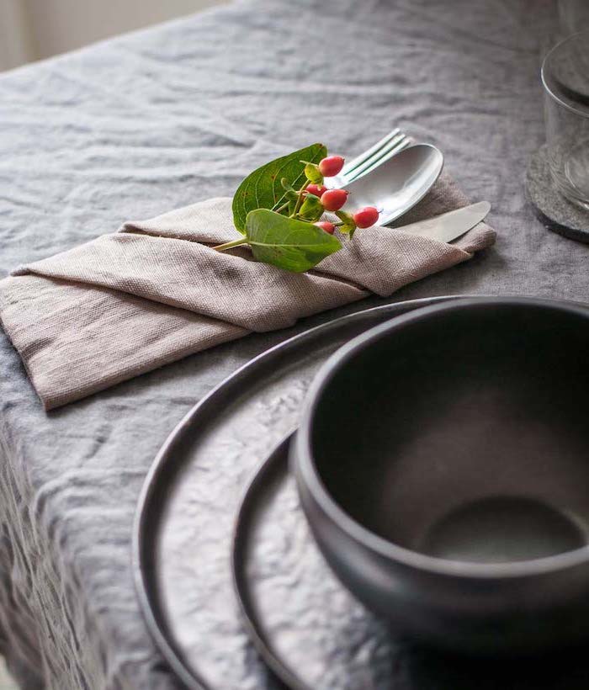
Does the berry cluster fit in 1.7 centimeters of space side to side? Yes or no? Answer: no
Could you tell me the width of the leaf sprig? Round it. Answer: 6 centimeters
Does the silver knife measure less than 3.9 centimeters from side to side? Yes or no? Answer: yes
